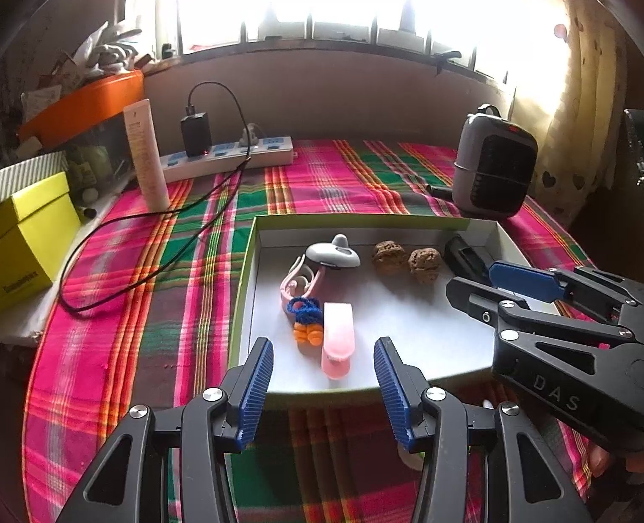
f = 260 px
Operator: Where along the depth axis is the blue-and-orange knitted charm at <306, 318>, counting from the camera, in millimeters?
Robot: approximately 159mm
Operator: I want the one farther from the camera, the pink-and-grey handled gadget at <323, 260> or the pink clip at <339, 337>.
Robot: the pink-and-grey handled gadget
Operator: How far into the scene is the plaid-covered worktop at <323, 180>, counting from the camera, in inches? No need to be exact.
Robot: approximately 13in
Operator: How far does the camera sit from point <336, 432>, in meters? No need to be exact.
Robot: approximately 0.12m
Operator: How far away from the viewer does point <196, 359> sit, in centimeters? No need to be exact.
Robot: approximately 15cm
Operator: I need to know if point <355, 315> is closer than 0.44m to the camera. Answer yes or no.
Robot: yes
